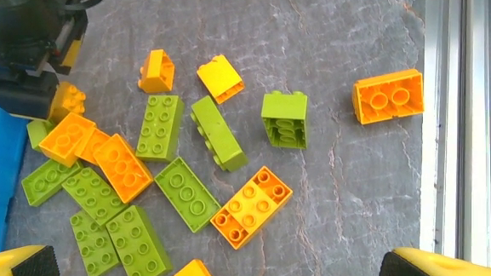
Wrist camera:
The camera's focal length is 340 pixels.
Centring the orange lego located at (393, 94) horizontally in the frame: does it need to travel right or left? Answer: left
Left or right: which way does the orange lego located at (393, 94) travel to reach the stray orange brick located at (128, 175) in this shot? Answer: left
Someone wants to drag the orange lego located at (393, 94) to the olive-green lego located at (144, 256). Do they drag it right or left in the picture? Answer: left
Gripper needs clearance from the long green brick located at (179, 184). Right or left? Answer: right
Determine whether the orange lego located at (393, 94) is down or up from the long green brick located at (179, 184) in the image. Answer: up
If the robot picked up the olive-green lego located at (144, 256), which way would it have to carry it in the image to reach the long green brick located at (179, 184), down or up? Answer: up
